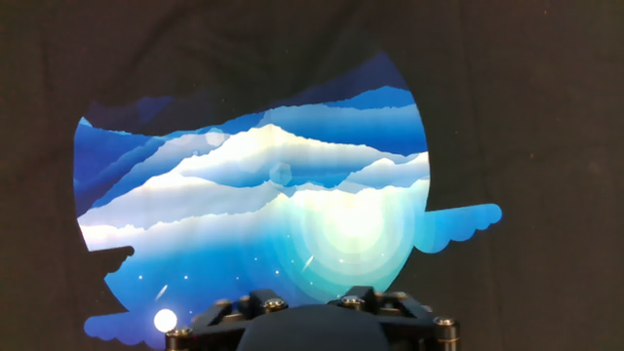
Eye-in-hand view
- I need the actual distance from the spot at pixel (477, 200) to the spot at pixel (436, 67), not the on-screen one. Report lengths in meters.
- roughly 0.146 m
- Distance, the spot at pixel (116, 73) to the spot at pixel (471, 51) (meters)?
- roughly 0.367 m
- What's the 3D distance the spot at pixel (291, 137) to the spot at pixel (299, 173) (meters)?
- roughly 0.037 m
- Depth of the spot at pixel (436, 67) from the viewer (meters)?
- roughly 0.464 m
